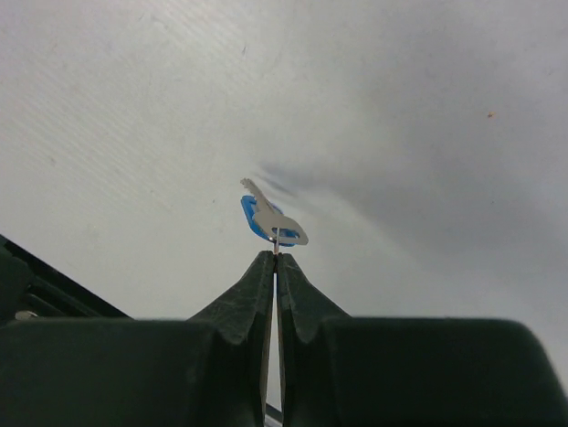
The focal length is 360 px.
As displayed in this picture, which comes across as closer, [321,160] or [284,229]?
[284,229]

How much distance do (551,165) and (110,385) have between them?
0.667 feet

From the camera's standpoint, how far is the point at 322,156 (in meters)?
0.187

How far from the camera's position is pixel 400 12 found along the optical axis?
0.477 feet

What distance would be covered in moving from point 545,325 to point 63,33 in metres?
0.320

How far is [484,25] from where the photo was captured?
14.3cm

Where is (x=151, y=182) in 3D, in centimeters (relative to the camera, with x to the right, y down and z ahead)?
(-7.9, -1.8, 21.3)

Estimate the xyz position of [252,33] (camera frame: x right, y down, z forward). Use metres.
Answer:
(-0.014, -0.080, 0.159)

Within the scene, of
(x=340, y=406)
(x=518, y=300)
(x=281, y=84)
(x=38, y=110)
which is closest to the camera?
(x=340, y=406)

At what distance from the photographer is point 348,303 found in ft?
0.799

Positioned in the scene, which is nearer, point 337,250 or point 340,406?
point 340,406

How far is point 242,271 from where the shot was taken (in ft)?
0.795

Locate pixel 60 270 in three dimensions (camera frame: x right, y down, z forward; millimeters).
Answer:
(-172, 44, 274)

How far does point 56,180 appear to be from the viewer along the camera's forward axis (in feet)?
0.735

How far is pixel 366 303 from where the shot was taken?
0.791ft

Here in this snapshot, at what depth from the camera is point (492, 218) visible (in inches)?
7.51

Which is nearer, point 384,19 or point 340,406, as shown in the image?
point 340,406

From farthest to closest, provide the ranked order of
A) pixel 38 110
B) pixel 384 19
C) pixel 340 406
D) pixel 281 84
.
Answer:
pixel 38 110
pixel 281 84
pixel 384 19
pixel 340 406

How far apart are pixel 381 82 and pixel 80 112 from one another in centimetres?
15.9

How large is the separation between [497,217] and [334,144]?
9.6cm

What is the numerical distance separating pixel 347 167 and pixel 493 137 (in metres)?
0.069

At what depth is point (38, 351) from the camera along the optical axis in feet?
0.102

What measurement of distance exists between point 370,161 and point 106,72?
14.1 cm
